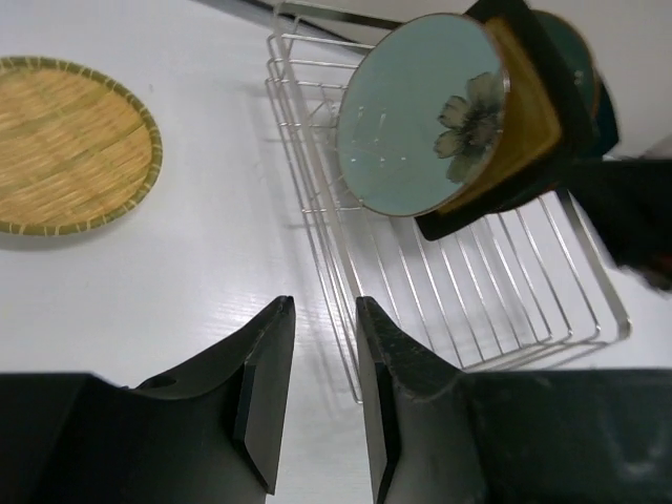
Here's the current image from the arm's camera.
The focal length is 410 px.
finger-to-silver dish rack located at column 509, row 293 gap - 44 cm.
